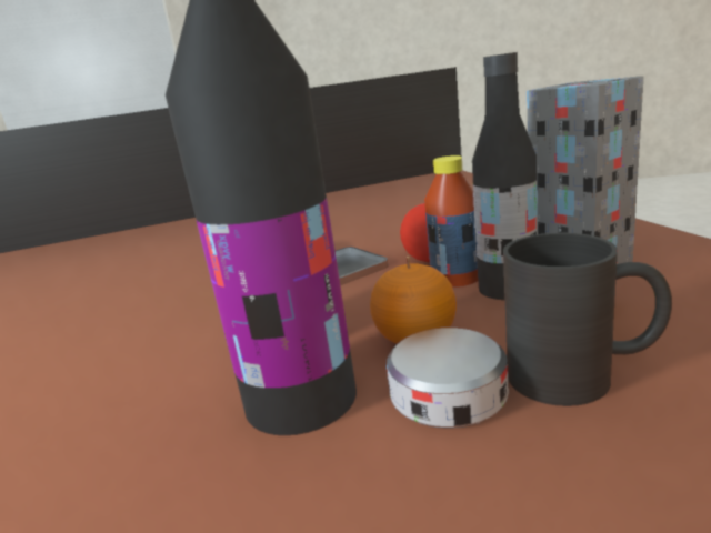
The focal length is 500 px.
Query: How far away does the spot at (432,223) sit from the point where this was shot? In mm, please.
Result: About 539 millimetres from the camera.
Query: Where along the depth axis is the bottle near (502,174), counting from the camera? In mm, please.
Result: 461 millimetres or so.
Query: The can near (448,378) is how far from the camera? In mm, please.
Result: About 329 millimetres.
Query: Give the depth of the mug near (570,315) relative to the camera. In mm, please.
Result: Its depth is about 317 millimetres.
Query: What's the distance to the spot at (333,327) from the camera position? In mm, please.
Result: 344 millimetres from the camera.
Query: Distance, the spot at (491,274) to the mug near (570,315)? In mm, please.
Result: Somewhere around 187 millimetres.
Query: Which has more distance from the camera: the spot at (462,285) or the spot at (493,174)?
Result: It's the spot at (462,285).
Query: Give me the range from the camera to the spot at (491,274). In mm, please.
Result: Depth: 503 millimetres.
